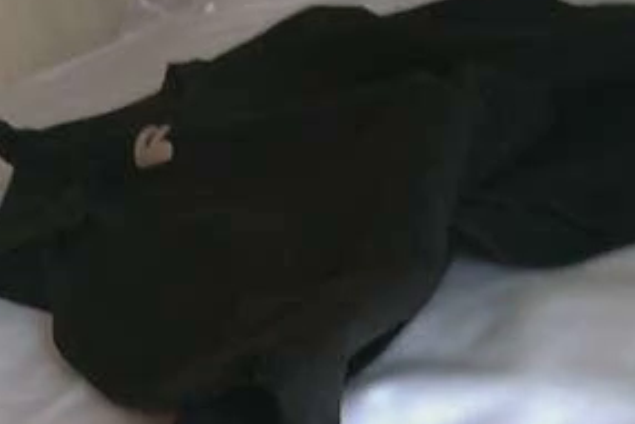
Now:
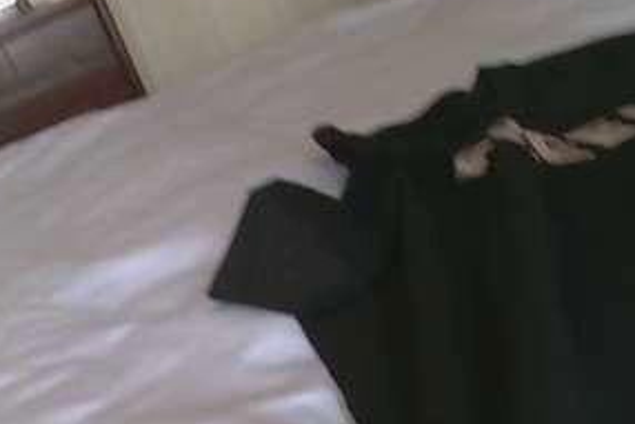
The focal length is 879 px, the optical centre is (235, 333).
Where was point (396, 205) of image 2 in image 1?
[52, 227]
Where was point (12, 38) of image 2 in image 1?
out of view
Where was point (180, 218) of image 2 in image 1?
out of view
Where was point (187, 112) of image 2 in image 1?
out of view
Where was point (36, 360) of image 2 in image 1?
out of view
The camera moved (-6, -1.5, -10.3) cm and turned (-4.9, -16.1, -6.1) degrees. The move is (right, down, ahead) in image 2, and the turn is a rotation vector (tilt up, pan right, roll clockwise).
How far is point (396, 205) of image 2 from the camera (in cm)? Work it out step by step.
Same point in image 1: (52, 227)
Lens distortion: small
Without the rotation = (52, 227) rotated by (4.9, 16.1, 6.1) degrees = (317, 146)
Parallax in x = 317 - 396 = -79 px
Pixels from centre = 317 - 235 = 82 px
Depth = (focal length × move right - pixels from centre × move ahead) / parallax = (879 × (-6) - 82 × (-10.3)) / (-79) = (-5274 - (-844.6)) / (-79) = -4429.4 / (-79) = 56.1 cm
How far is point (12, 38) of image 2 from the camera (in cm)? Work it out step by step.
Same point in image 1: out of view, so can't triangulate
Depth by eye ≈ 307.1 cm
